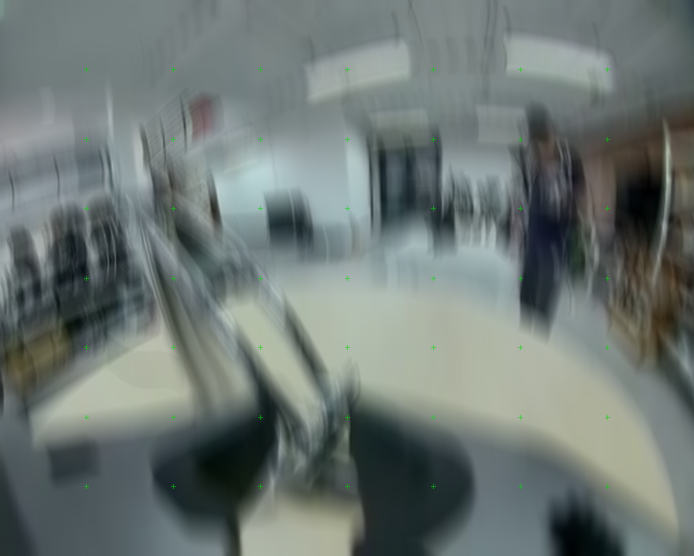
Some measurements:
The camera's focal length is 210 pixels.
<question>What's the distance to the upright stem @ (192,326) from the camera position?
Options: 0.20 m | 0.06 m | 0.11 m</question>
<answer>0.11 m</answer>
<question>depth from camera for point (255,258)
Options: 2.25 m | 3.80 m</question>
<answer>3.80 m</answer>
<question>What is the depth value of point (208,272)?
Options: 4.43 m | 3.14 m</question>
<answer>3.14 m</answer>
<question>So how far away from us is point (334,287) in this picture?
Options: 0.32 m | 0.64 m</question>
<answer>0.64 m</answer>
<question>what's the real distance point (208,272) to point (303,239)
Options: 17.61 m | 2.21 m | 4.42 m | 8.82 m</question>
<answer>2.21 m</answer>
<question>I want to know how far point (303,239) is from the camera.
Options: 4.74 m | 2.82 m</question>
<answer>4.74 m</answer>
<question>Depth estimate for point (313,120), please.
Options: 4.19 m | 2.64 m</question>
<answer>4.19 m</answer>
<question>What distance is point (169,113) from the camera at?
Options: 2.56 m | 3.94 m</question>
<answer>3.94 m</answer>
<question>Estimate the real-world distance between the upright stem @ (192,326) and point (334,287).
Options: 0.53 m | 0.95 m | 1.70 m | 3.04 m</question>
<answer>0.53 m</answer>
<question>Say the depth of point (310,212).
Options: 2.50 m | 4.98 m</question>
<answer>4.98 m</answer>
